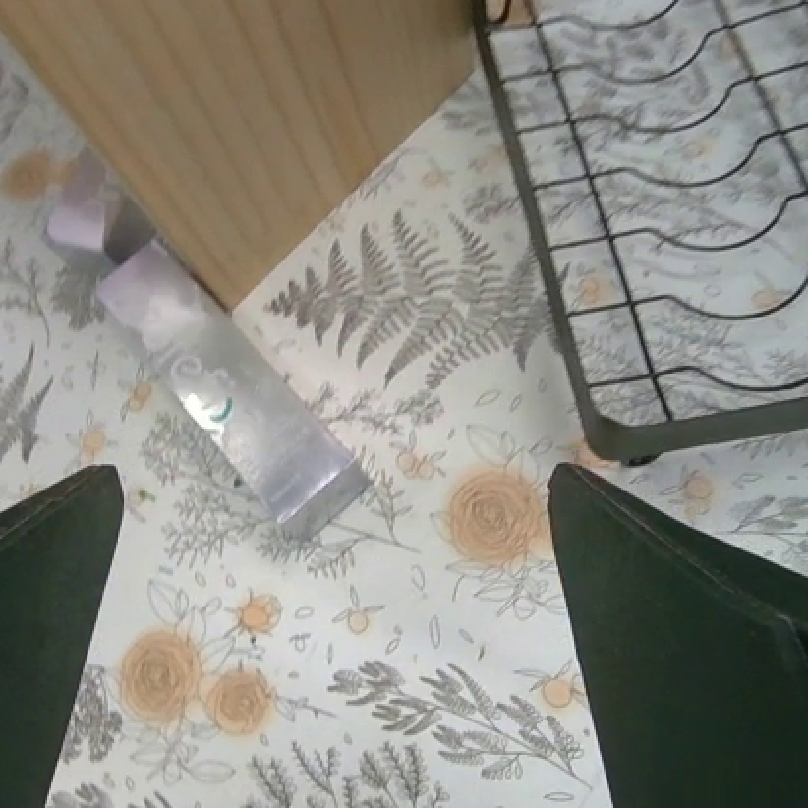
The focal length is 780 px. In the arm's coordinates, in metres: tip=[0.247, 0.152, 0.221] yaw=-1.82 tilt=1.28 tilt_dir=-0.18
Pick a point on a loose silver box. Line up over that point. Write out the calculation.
Loose silver box: pixel (230, 415)
Spot straight below the gripper: (453, 606)
Gap right in the picture ≈ -0.093 m
Gap up in the picture ≈ 0.084 m
Picture right, in the arm's axes = (cos(yaw), sin(yaw)) = (cos(-1.82), sin(-1.82)) = (-0.247, -0.969)
Picture up, in the arm's axes = (-sin(yaw), cos(yaw)) = (0.969, -0.247)
Move = gap right × picture right + gap up × picture up = -0.093 × (-0.247, -0.969) + 0.084 × (0.969, -0.247) = (0.104, 0.069) m
New position = tip + move = (0.247, 0.152) + (0.104, 0.069) = (0.351, 0.221) m
Length of the move = √(0.104² + 0.069²) = 0.125 m
Lined up to begin with (within 0.02 m)? 0.125 ≥ 0.02, so no
